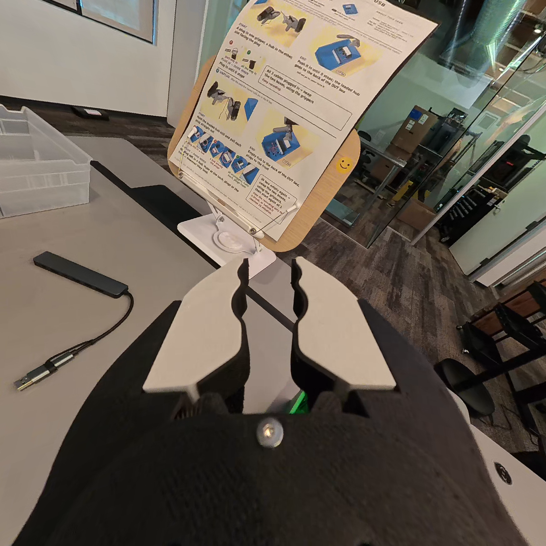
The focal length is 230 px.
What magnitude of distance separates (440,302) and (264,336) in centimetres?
274.5

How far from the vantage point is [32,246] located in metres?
0.379

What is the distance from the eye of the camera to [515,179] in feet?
14.199

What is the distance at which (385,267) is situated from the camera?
2572 mm

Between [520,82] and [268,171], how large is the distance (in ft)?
16.408

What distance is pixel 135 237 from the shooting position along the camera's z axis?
47.9cm

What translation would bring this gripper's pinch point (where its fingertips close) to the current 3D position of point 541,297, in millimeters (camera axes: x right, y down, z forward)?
(1920, 182, 1489)

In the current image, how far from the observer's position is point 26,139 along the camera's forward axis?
1.608ft

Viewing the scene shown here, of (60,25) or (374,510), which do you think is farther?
(60,25)

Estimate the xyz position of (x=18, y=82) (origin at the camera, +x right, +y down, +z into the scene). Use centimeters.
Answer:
(-214.5, -159.9, 192.7)

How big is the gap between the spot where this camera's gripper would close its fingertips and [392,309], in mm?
2168

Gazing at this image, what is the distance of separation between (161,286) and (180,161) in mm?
249

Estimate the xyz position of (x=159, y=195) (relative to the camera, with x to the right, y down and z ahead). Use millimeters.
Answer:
(-306, -208, 615)

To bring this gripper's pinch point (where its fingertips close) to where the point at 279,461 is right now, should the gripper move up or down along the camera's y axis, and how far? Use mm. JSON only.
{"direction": "down", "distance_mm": 45}

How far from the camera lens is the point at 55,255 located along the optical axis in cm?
37.4

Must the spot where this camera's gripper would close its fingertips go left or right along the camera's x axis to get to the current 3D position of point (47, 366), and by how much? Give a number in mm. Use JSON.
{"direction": "left", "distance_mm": 267}

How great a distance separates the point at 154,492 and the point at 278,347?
1.321ft

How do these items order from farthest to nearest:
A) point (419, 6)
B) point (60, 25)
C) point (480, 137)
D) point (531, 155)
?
point (419, 6), point (531, 155), point (480, 137), point (60, 25)

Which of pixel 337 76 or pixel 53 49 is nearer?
pixel 337 76

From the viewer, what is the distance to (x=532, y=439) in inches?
60.35

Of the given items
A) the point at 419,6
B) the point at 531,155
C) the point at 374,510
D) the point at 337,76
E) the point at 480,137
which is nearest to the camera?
the point at 374,510

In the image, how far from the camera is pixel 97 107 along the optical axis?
2459mm

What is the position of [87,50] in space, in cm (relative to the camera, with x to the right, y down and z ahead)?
(-173.1, -207.7, 214.1)

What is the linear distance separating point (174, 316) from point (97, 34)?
3.424 m

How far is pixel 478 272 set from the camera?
10.828ft

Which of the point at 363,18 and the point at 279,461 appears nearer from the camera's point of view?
the point at 279,461

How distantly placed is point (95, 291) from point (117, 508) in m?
0.417
